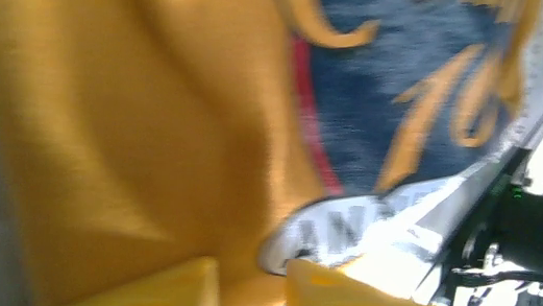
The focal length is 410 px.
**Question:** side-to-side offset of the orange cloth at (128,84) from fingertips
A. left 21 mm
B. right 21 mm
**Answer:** A

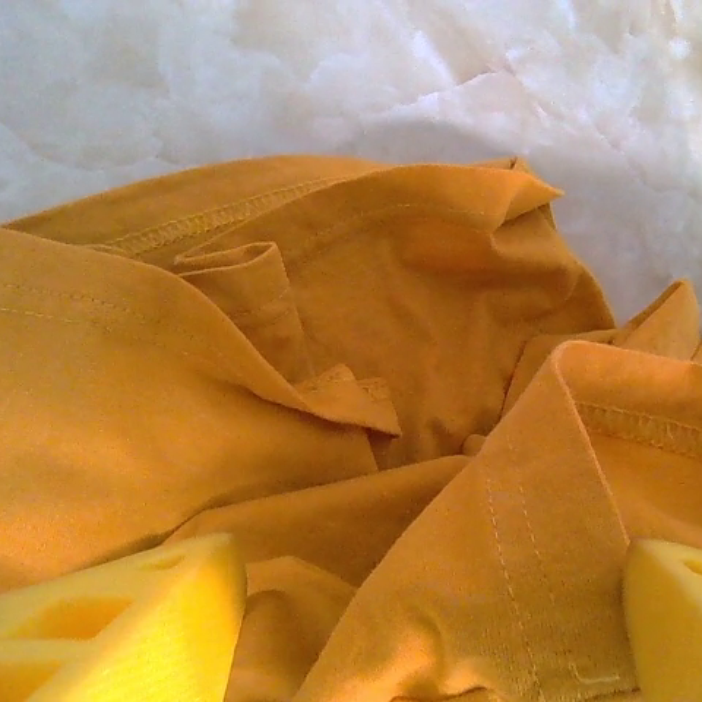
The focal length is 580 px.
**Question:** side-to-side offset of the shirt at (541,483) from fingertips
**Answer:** Right 20 mm.

